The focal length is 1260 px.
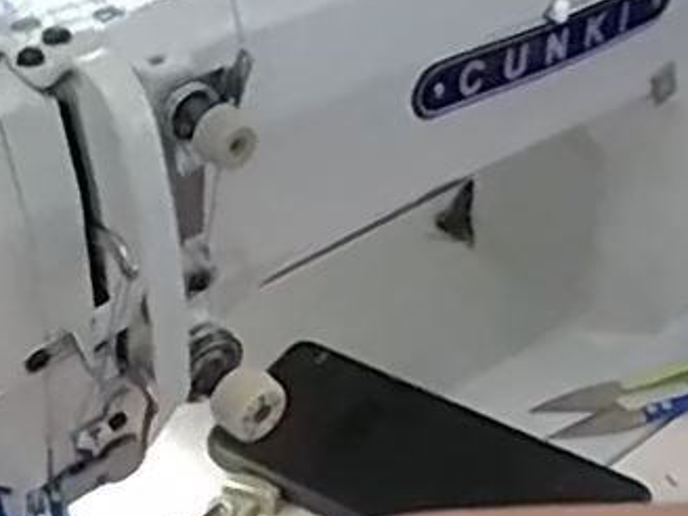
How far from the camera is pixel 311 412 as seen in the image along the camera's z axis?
0.537 meters

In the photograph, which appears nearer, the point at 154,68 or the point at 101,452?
the point at 154,68

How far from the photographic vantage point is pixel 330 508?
1.591ft

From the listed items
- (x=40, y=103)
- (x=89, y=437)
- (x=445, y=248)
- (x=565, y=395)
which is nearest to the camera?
(x=40, y=103)

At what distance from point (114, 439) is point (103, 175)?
0.110 meters

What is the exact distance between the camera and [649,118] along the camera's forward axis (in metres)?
0.505

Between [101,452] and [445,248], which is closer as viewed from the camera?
[101,452]

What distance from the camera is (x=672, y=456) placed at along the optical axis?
1.699 feet

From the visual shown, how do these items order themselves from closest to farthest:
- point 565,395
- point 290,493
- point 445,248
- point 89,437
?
point 89,437, point 290,493, point 565,395, point 445,248

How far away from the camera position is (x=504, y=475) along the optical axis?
0.513 metres

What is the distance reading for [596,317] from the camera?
567 millimetres

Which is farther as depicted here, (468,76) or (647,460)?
(647,460)

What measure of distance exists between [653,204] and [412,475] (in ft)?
0.500

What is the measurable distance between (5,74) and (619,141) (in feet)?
0.924

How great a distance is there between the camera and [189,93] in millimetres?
328

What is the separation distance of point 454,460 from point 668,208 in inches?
5.52

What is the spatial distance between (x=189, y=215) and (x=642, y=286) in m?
0.278

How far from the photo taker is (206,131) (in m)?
0.317

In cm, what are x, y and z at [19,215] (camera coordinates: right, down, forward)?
(-8.3, -1.1, 31.8)

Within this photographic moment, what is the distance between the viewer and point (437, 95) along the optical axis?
39.6cm

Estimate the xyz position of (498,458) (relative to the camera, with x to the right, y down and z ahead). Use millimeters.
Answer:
(63, 82, 517)

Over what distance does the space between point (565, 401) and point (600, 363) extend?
33 mm

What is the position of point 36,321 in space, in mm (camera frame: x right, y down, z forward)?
(-84, 17, 337)
